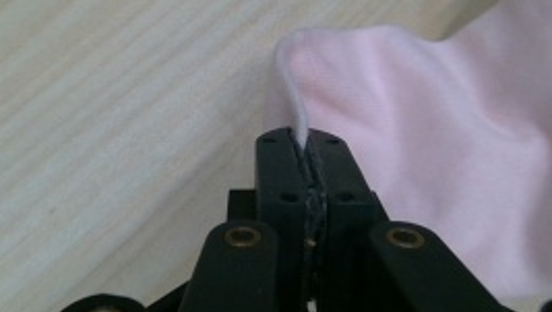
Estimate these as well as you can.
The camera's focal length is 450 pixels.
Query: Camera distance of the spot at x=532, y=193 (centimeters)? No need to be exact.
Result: 11 cm.
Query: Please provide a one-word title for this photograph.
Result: Grasping
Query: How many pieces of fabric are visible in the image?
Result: One piece
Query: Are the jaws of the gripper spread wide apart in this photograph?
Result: No, they are not
